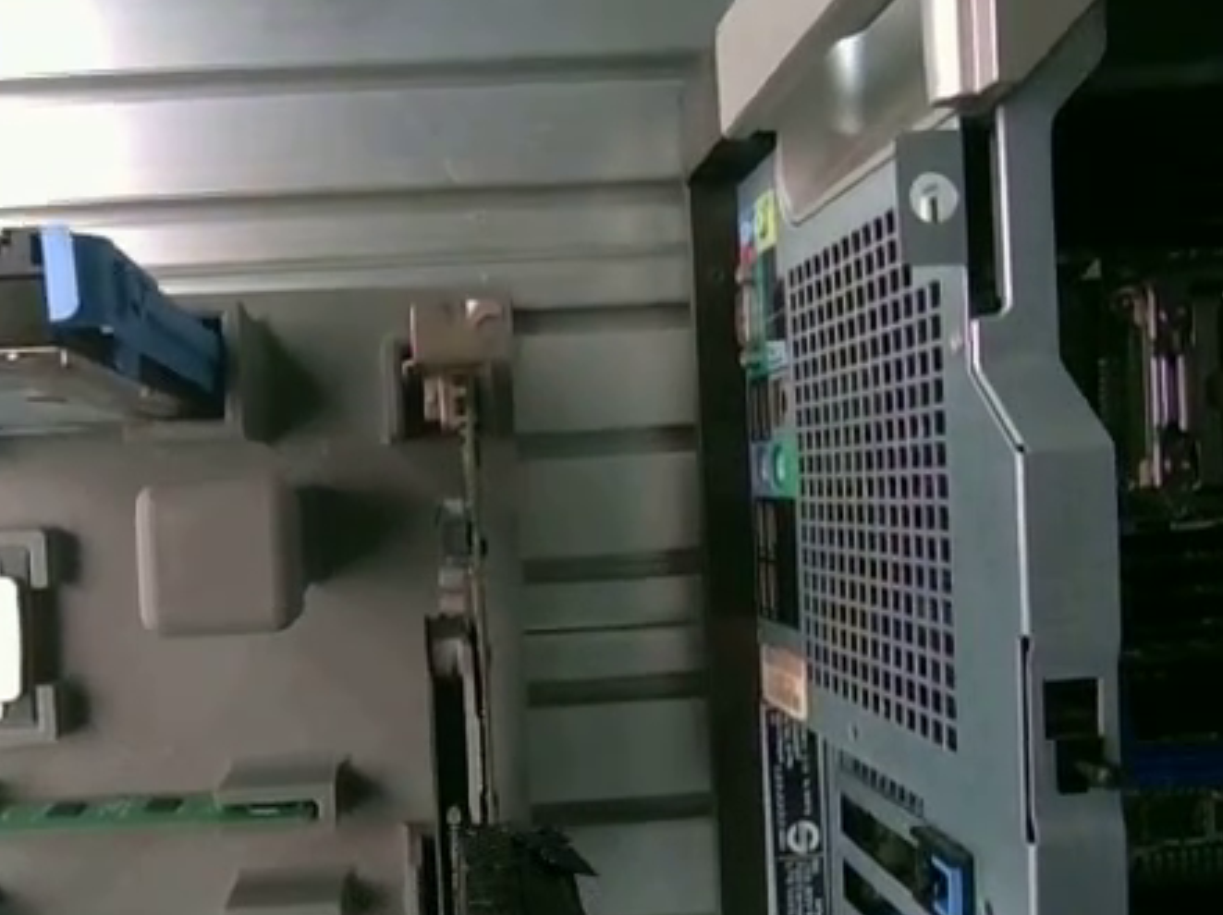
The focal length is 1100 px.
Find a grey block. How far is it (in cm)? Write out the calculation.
Pixel: (220, 539)
Edges: (140, 559), (300, 550)
Apparent size = √((300 - 140)² + (559 - 550)²) = 160 px
Real size ≈ 3.0 cm
Distance from the camera = focal length × real size / apparent size = 1100 × 3.0 / 160 = 20.6 cm
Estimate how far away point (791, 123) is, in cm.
28.8
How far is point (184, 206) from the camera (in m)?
0.34
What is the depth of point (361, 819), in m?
0.35
